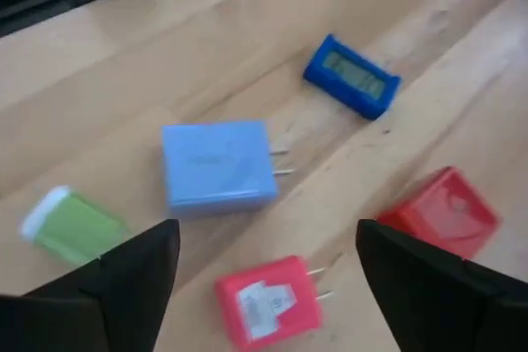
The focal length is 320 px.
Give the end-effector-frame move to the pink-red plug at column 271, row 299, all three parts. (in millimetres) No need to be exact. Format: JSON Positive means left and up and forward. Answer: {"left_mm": -3, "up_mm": -36, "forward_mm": 8}
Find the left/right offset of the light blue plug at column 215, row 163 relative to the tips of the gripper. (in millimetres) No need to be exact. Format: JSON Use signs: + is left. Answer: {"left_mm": 21}
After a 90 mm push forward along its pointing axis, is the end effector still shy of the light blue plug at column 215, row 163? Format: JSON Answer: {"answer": false}
